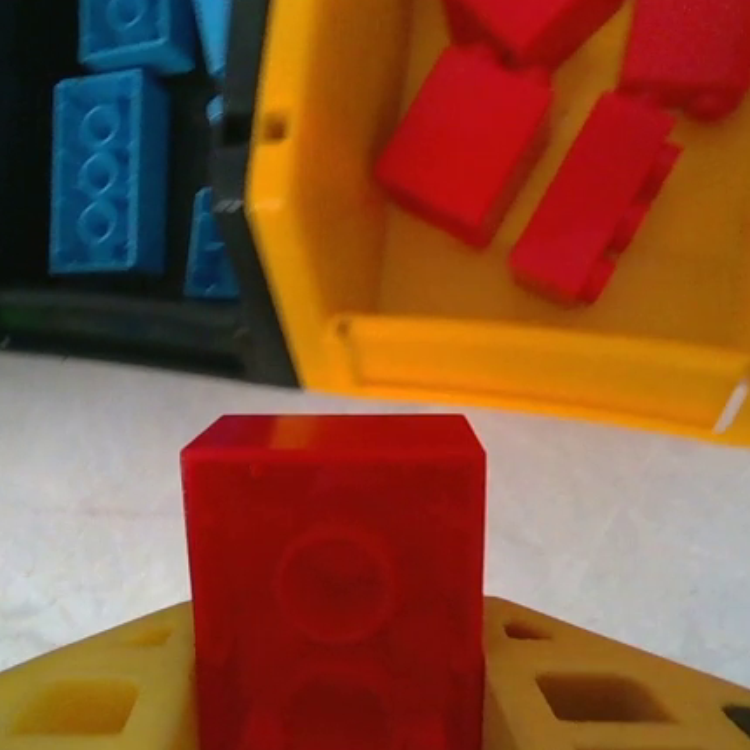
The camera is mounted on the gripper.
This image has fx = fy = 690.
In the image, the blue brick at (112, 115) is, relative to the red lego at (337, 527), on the left.
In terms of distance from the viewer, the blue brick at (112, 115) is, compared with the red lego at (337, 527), farther.
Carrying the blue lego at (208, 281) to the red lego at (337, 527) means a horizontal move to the right in the frame.
